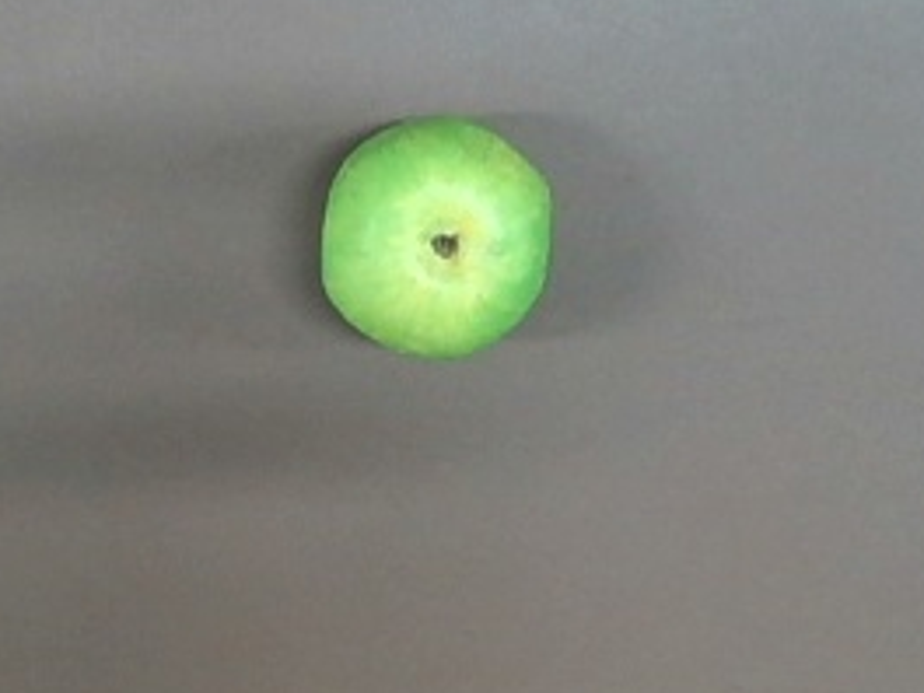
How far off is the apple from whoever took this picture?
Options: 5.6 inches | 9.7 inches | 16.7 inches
16.7 inches
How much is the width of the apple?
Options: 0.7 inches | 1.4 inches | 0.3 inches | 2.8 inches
2.8 inches
